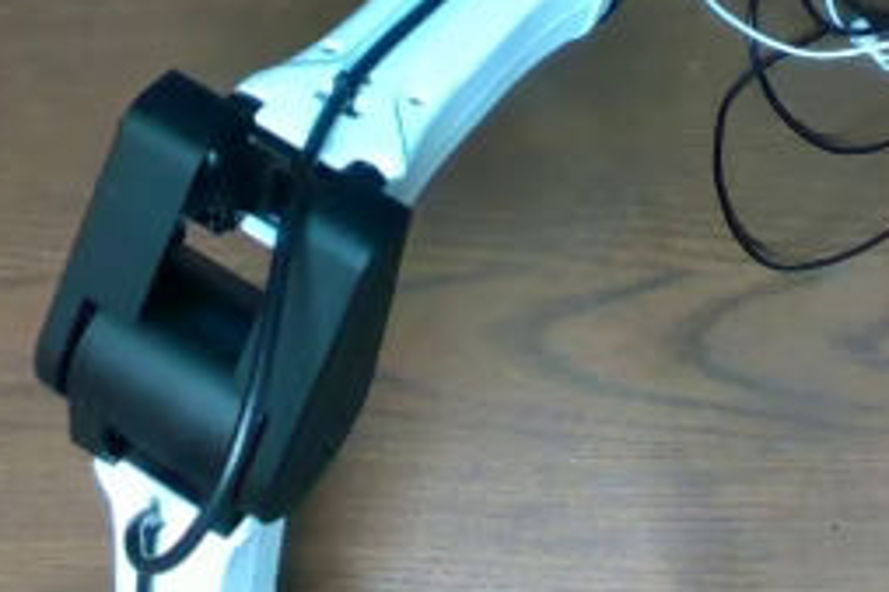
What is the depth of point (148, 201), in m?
0.485
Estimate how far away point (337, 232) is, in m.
0.469
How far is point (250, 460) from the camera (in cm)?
49.1
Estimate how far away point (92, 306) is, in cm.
50.0
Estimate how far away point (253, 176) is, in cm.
50.6
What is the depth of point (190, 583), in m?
0.574
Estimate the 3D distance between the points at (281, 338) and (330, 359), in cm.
1.6
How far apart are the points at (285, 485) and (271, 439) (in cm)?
2.5
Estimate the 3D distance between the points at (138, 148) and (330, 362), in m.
0.087
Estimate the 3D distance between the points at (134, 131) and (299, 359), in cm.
8.5
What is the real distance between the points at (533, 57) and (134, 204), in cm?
17.0
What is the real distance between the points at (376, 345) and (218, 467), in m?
0.062
